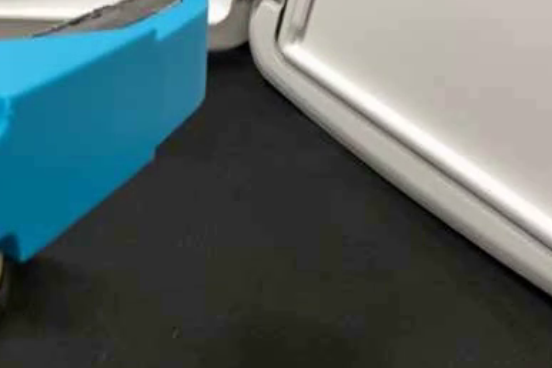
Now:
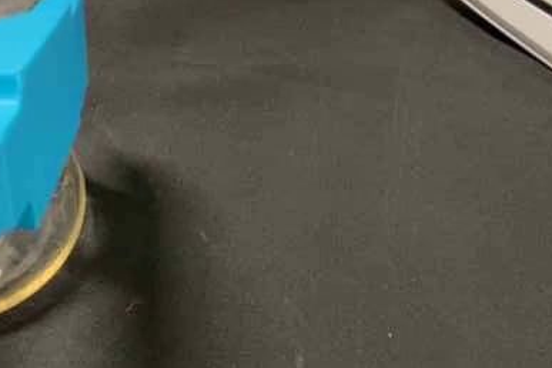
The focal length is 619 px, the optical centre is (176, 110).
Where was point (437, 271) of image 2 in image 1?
[218, 285]
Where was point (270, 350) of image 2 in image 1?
[81, 347]
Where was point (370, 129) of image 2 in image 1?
[186, 181]
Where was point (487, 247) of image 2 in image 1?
[259, 266]
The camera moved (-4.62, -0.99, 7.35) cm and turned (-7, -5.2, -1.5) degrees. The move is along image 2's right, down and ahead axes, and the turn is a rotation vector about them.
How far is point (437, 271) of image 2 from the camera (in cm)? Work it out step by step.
Same point in image 1: (218, 285)
Lens distortion: small
Corrected for the turn = (218, 285) rotated by (7, 5.2, 1.5) degrees = (270, 209)
Shift in x = 270 − 437 = -167 px
Pixels from centre = 270 − 176 = 94 px
Depth = (focal length × move right − pixels from centre × move ahead) ÷ shift = (619 × (-4.62) − 94 × 7.35) ÷ (-167) = (-2859.78 − 690.9) ÷ (-167) = -3550.68 ÷ (-167) = 21.3 cm
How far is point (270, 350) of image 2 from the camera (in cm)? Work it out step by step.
Same point in image 1: (81, 347)
Lens distortion: small
Corrected for the turn = (81, 347) rotated by (7, 5.2, 1.5) degrees = (135, 260)
Shift in x = 135 − 270 = -135 px
Pixels from centre = 135 − 176 = -41 px
Depth = (focal length × move right − pixels from centre × move ahead) ÷ shift = (619 × (-4.62) − (-41) × 7.35) ÷ (-135) = (-2859.78 − (-301.35)) ÷ (-135) = -2558.43 ÷ (-135) = 19.0 cm
